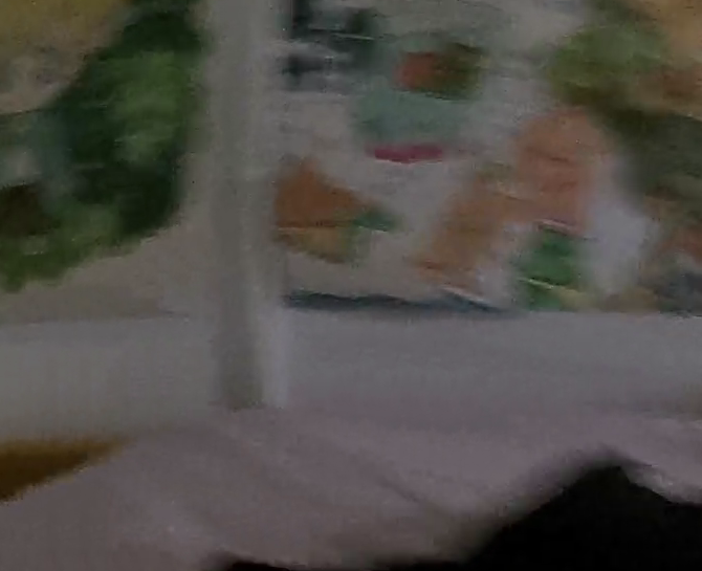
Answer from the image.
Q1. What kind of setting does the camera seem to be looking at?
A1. It is a dim, blurry scene with a pale cloth-like surface in front of a pale frame and colorful patterned areas.

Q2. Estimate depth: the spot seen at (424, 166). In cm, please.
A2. ~49.1 centimetres

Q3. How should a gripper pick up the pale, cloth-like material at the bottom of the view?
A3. Pinch a loose fold gently and lift slowly, since it looks soft and could slip or snag.

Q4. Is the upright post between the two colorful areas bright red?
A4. No, it's pale grey or whitish.

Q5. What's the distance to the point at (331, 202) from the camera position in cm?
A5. ~49.5 centimetres

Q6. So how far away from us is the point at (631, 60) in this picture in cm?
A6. ~46.8 centimetres

